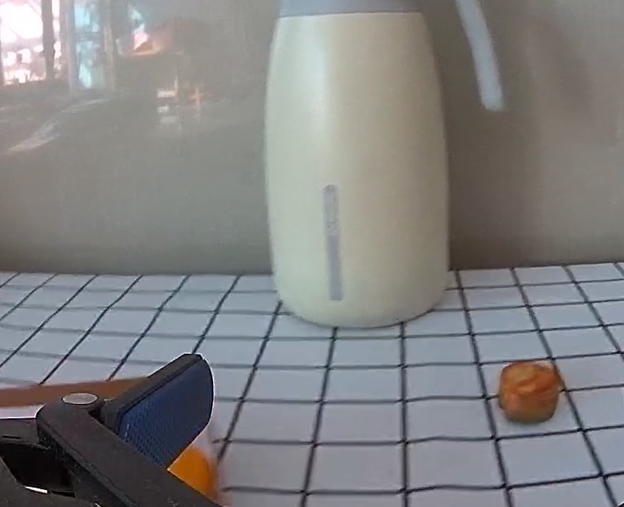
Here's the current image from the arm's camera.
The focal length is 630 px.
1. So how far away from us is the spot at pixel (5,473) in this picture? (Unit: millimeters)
The camera is 75 mm from the spot at pixel (5,473).
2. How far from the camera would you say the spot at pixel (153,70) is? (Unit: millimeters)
I'd say 568 mm.
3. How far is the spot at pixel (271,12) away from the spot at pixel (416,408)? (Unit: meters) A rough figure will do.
About 0.37 m apart.
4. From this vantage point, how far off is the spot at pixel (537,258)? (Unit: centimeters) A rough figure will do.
57 cm, roughly.
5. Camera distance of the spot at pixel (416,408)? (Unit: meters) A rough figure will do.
The camera is 0.36 m from the spot at pixel (416,408).
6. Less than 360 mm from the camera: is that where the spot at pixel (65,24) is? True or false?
False
